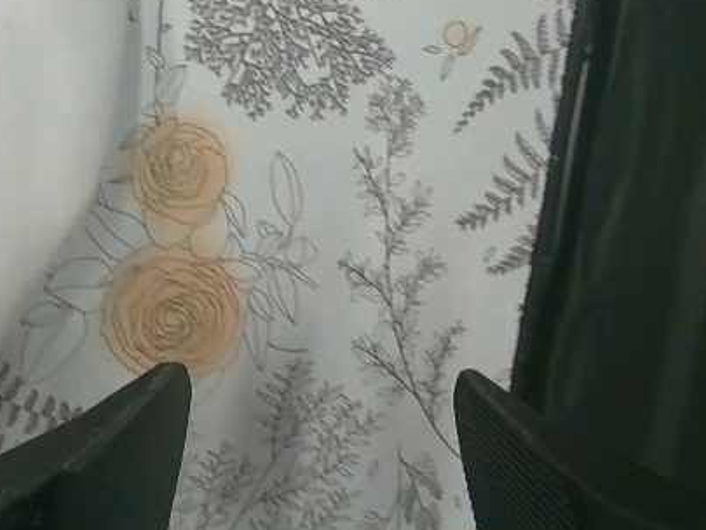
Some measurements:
The camera is separated from the cover located at (x=319, y=384) by eight inches.
In camera coordinates, the surface at (x=359, y=128) has a depth of eight inches.
Looking at the surface at (x=497, y=105) and the surface at (x=51, y=354), the camera sits closer to the surface at (x=51, y=354).
The distance between the lens and the surface at (x=56, y=318) is seven inches.
The camera is separated from the surface at (x=544, y=161) by nine inches.
